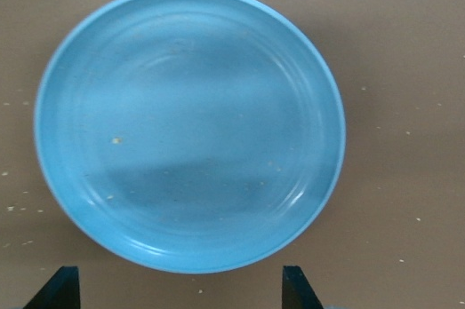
In the end effector frame, what up/down move lines me up with the blue plate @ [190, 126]? -> Up: 6.7cm.
The blue plate, left or right of the fingertips, and how much? -> Right: 0.1cm.
How far is it, along the gripper's heading, from the fingertips to the blue plate? -> Roughly 8.0cm.
